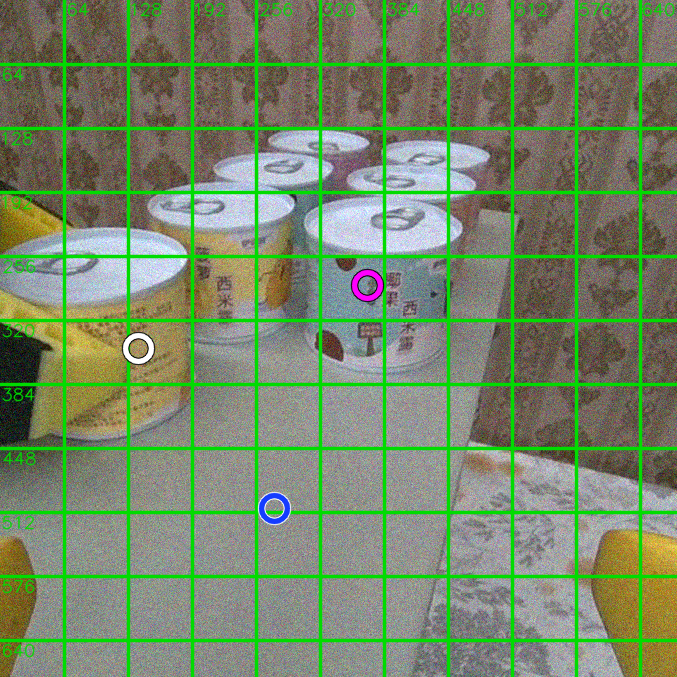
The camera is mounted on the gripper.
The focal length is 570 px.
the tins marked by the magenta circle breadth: 0.067 metres
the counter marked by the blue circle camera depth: 0.198 metres
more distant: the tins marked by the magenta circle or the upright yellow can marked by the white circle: the tins
